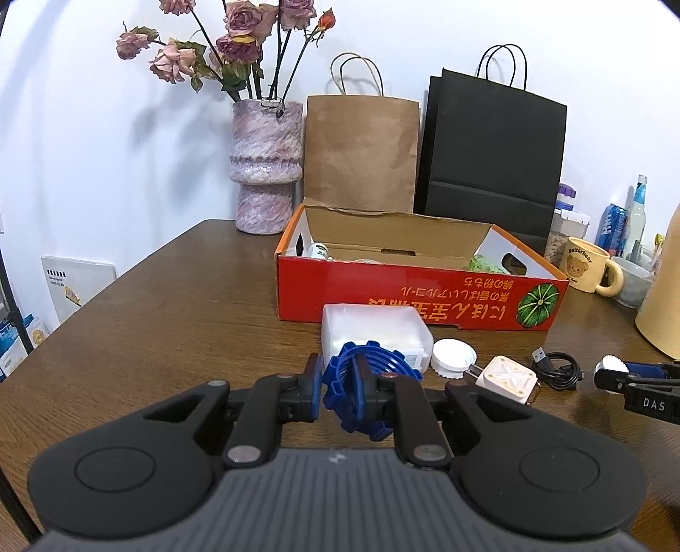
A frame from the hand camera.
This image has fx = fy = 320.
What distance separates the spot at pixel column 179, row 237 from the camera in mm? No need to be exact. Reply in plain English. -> Maybe 520 millimeters.
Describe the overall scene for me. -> A dark wooden table against a white wall has an open cardboard box, a brown and a black paper bag, and a vase of flowers on it. Smaller items like a coiled black cable, a white charger-like block and a translucent container sit in front of the box. A mug, a blue can and a bottle are over on the right, and the black gripper jaws fill the foreground.
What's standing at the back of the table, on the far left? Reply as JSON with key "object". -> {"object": "marbled pink-grey vase with dusty pink flowers"}
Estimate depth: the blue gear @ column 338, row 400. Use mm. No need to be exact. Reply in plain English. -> Approximately 136 millimeters.
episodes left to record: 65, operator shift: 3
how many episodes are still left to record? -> There are 65 episodes left to record.
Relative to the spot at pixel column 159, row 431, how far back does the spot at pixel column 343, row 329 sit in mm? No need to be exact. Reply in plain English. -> 181 millimeters, approximately.
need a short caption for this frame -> A gripper holds a blue ring-shaped part over a wooden table with a red box, paper bags and a vase of flowers.
